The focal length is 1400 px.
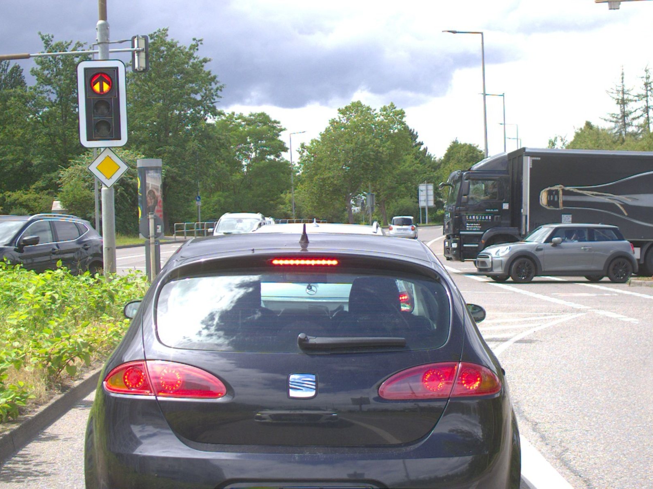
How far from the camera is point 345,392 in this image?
508cm

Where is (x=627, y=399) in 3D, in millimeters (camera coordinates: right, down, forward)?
(2583, 1328, 12023)

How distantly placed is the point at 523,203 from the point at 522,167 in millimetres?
988

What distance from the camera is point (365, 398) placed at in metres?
5.13

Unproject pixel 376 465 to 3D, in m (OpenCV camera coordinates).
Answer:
(0.18, 0.79, 5.02)

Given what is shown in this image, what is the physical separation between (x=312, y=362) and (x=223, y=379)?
34 cm

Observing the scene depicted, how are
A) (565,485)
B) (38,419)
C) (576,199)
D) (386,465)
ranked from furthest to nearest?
(576,199), (38,419), (565,485), (386,465)

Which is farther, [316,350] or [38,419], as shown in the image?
[38,419]

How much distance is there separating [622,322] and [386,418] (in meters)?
16.2

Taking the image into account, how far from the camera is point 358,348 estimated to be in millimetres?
5691

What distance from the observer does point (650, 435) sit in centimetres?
1006

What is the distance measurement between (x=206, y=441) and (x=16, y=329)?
9.04 metres

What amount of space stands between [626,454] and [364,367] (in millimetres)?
4564

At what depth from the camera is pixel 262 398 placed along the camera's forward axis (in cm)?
507

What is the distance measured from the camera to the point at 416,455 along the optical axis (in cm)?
512

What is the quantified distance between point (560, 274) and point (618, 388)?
2076cm

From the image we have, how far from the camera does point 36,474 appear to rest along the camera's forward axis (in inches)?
326

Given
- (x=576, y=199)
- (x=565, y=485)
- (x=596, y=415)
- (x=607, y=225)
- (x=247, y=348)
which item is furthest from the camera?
(x=576, y=199)

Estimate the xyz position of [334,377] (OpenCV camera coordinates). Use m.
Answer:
(0.03, 0.49, 5.12)

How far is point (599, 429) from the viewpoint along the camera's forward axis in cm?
1036

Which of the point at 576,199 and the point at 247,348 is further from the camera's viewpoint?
the point at 576,199

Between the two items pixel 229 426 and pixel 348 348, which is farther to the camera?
pixel 348 348

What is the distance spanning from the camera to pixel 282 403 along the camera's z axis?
16.6 ft
